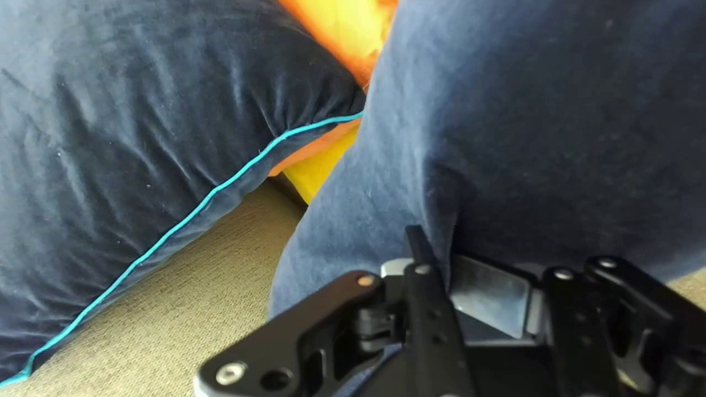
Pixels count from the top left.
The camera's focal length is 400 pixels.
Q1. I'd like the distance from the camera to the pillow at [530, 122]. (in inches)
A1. 4.6 inches

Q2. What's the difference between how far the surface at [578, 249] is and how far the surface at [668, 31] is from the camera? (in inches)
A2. 1.2 inches

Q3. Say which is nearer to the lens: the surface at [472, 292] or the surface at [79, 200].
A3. the surface at [472, 292]

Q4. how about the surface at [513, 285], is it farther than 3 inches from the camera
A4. yes

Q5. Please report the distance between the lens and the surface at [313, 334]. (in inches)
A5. 3.8 inches

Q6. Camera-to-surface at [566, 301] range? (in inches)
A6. 4.0 inches

